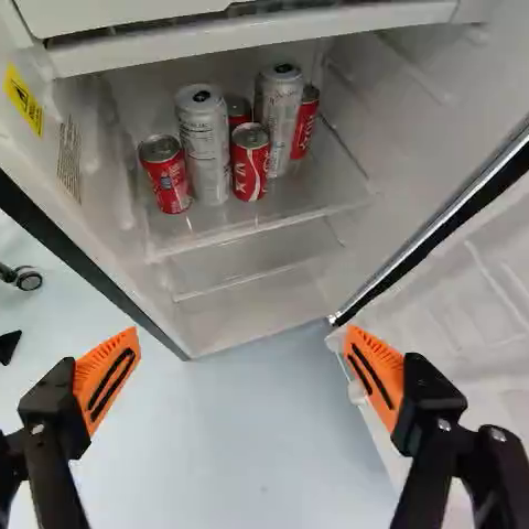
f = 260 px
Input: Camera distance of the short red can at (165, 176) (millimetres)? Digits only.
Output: 355
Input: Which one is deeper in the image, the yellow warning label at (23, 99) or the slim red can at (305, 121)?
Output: slim red can
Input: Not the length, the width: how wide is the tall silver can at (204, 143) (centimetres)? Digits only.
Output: 5.8
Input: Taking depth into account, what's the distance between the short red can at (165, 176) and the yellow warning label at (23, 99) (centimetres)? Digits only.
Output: 20.8
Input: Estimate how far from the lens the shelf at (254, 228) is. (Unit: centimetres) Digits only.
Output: 41.1
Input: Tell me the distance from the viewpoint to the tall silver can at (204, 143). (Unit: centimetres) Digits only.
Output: 32.8
